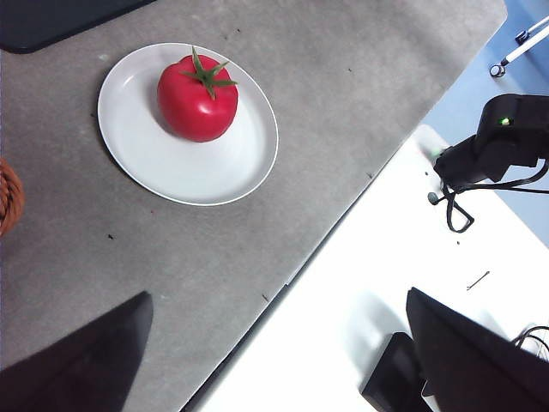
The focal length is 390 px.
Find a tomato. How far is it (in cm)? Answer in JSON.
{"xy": [197, 94], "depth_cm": 36.3}
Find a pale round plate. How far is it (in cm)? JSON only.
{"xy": [220, 171], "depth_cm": 41.8}
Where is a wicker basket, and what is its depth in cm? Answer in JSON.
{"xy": [12, 196], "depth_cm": 27.7}
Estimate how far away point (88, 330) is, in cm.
9.5
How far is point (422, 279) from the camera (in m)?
0.495
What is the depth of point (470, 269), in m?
0.533
